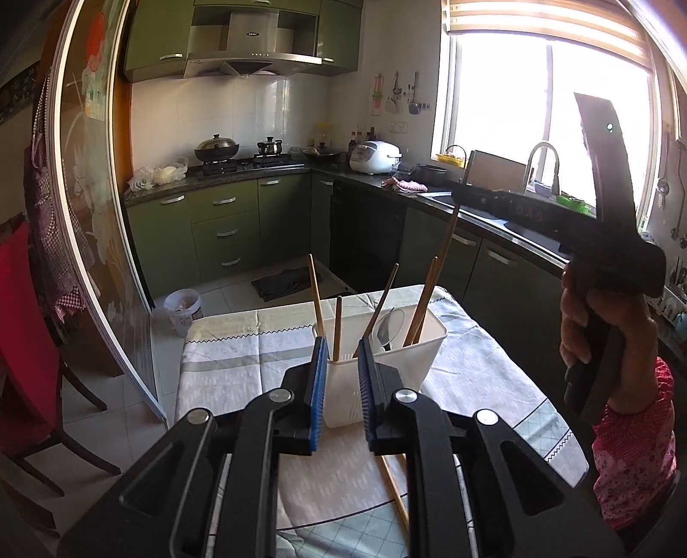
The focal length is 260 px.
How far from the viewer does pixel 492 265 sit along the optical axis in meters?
0.878

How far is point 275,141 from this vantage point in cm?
173.5

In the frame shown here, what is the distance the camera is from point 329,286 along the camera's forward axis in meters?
1.856

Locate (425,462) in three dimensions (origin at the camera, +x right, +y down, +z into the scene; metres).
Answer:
(0.021, 0.044, 0.051)

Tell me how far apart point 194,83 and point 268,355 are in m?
2.085

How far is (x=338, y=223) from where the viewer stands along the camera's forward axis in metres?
1.644

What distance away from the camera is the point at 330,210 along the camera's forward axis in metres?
1.662

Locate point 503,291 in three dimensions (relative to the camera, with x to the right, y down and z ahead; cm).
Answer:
(60.9, 3.7, 86.4)

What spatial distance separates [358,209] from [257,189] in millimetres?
682

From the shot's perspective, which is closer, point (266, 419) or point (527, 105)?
point (266, 419)

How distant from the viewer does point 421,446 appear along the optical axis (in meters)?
0.057

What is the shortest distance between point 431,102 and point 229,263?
69.62 inches

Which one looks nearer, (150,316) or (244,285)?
(150,316)

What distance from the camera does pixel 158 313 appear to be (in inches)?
57.69

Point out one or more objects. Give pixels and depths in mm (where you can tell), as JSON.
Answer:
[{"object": "white utensil holder", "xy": [386, 356]}, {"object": "small bin", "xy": [183, 307]}, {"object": "cloth-covered table", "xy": [241, 365], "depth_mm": 408}]

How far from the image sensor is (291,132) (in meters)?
2.009

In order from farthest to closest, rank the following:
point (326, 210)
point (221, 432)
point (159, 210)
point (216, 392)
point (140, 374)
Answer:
1. point (326, 210)
2. point (159, 210)
3. point (140, 374)
4. point (216, 392)
5. point (221, 432)

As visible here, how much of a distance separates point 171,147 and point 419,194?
1779mm
